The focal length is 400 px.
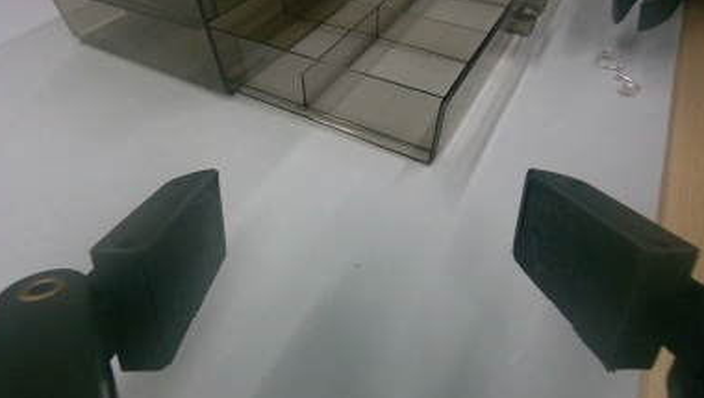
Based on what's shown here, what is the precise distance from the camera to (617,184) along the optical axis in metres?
0.153

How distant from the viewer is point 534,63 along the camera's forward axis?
213 mm

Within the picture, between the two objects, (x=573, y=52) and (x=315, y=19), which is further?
(x=315, y=19)

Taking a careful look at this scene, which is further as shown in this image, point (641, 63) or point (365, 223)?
point (641, 63)

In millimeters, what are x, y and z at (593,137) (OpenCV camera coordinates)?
(102, -26, 172)

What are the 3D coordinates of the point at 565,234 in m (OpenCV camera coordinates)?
(0.042, 0.007, 0.080)

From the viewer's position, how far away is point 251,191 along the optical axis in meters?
0.156

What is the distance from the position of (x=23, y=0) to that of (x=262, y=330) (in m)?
0.350

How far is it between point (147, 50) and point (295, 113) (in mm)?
94

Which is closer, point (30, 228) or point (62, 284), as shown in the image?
point (62, 284)

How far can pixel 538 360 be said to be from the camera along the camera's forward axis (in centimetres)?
11.0

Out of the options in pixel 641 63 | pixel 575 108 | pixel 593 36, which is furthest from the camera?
pixel 593 36

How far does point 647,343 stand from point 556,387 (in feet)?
0.153

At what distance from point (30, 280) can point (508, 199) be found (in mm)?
141

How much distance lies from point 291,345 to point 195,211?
51 mm

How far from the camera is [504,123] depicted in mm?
181

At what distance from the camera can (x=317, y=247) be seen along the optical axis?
0.138 meters

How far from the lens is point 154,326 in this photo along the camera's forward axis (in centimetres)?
7.0

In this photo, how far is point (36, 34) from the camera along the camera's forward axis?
261 mm

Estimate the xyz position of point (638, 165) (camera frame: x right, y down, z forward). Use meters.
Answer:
(0.113, -0.013, 0.160)

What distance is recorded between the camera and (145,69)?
22.3cm

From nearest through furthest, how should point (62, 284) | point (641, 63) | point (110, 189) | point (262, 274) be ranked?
point (62, 284) → point (262, 274) → point (110, 189) → point (641, 63)

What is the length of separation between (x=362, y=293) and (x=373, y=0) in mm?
220
